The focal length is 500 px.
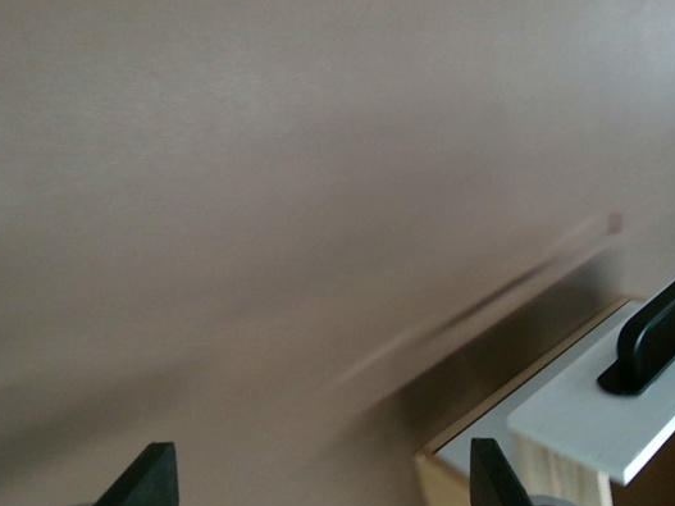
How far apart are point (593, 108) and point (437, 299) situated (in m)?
0.28

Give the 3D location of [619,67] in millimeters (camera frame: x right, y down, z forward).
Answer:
(304, -201, 523)

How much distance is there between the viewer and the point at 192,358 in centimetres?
32.1

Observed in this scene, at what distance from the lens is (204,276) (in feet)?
1.04

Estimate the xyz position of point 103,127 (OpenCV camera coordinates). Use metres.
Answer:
(-0.129, -0.069, 0.277)

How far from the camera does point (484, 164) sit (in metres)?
0.43

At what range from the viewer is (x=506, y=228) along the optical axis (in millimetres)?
462

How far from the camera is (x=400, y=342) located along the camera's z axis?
411 mm

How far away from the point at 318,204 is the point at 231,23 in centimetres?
12.6

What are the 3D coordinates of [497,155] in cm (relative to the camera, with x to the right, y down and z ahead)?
(14.4, -8.8, 44.2)

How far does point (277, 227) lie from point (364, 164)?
0.08m

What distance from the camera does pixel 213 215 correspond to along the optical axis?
31.6cm

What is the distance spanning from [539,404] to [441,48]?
278 mm

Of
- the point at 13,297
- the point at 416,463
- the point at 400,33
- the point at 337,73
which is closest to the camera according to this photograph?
the point at 13,297

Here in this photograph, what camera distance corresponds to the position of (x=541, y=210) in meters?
0.48

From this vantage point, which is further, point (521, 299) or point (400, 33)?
point (521, 299)

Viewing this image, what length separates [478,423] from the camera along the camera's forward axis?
0.45 metres

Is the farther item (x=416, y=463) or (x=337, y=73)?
(x=416, y=463)

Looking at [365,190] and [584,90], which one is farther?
[584,90]

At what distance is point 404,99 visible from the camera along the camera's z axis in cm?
38.1

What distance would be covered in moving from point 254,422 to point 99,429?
3.91 inches

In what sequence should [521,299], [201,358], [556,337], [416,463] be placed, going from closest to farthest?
1. [201,358]
2. [416,463]
3. [521,299]
4. [556,337]

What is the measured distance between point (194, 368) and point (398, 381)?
176 mm
